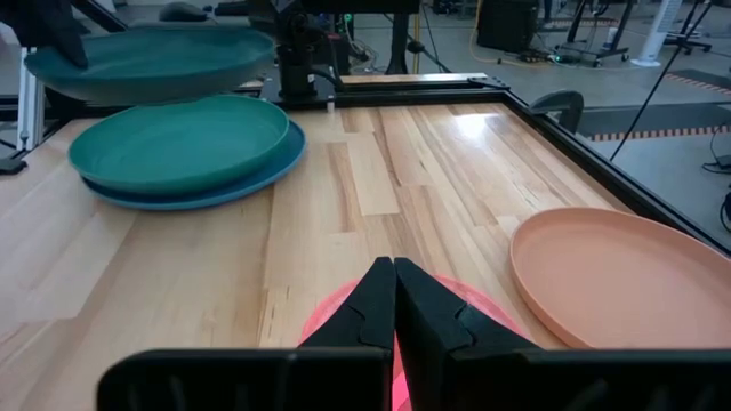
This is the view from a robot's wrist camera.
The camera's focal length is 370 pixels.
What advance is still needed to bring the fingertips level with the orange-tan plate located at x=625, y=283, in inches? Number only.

6.8

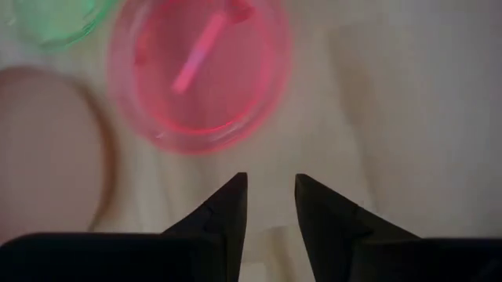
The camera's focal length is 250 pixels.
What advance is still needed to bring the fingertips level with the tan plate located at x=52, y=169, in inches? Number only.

5.0

